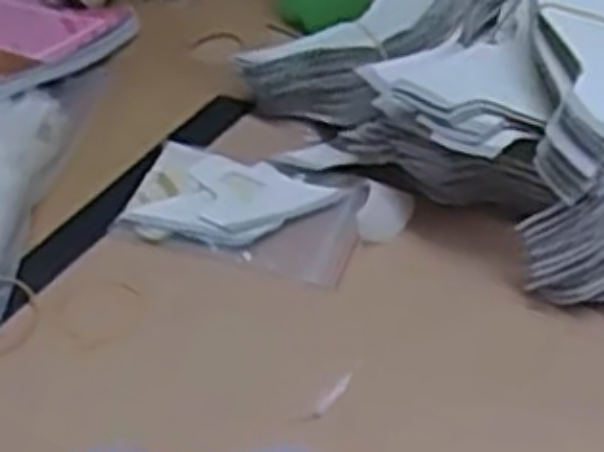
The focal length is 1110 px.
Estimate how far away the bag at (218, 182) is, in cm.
60.3
